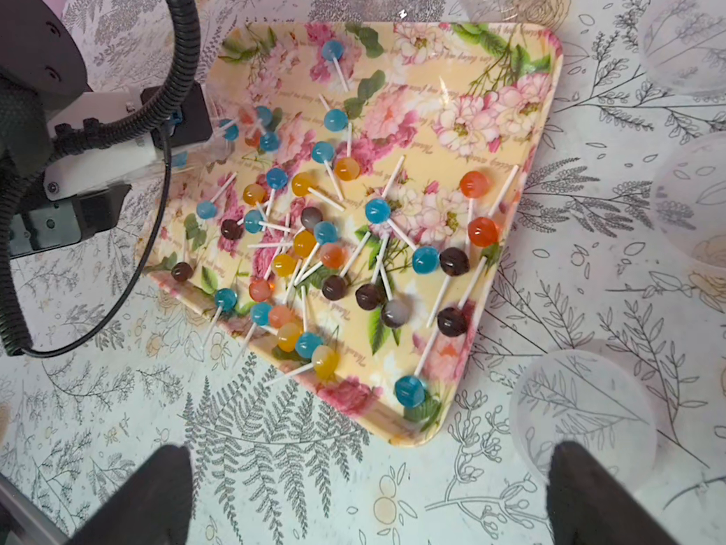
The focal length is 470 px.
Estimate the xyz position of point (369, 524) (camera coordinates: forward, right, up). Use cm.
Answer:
(25.4, 0.3, -11.6)

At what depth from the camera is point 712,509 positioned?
0.599 ft

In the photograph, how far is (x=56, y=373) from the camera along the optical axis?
1.473 ft

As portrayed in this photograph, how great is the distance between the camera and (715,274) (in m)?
0.192

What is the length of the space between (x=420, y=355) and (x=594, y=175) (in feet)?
0.390

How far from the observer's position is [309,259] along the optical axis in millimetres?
298

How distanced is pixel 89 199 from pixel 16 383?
34.3cm

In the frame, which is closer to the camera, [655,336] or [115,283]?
[655,336]

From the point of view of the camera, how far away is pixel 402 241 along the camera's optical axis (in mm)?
270

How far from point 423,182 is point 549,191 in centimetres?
7.0

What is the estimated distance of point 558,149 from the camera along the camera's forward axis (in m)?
0.236

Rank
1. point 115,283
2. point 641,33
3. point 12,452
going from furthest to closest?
point 12,452 > point 115,283 > point 641,33

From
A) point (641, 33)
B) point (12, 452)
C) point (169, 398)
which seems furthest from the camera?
point (12, 452)

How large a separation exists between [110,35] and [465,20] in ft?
1.646

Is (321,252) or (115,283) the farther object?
(115,283)

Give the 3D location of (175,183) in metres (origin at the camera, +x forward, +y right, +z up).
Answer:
(0.408, -0.165, 0.075)

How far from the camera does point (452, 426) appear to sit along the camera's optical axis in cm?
24.0

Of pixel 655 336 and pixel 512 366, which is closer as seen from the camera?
pixel 655 336

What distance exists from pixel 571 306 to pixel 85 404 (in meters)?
0.392

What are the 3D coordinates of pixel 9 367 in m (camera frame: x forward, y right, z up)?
(0.503, -0.365, -0.088)

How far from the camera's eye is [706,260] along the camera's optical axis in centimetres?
19.4

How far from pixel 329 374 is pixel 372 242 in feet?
0.244

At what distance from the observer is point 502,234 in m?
0.229
